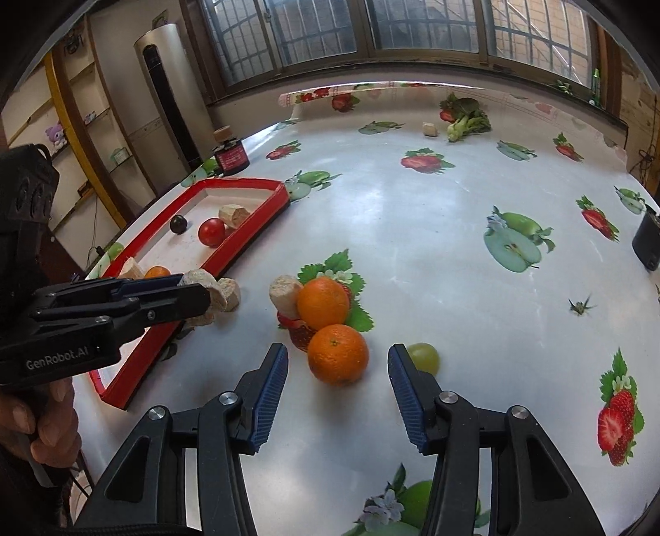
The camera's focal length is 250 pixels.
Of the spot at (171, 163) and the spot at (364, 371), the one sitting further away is the spot at (171, 163).
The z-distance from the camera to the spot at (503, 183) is 25 centimeters.
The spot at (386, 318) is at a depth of 17 centimeters.
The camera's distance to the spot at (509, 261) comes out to 18 centimeters.
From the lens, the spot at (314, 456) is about 12 centimeters away.
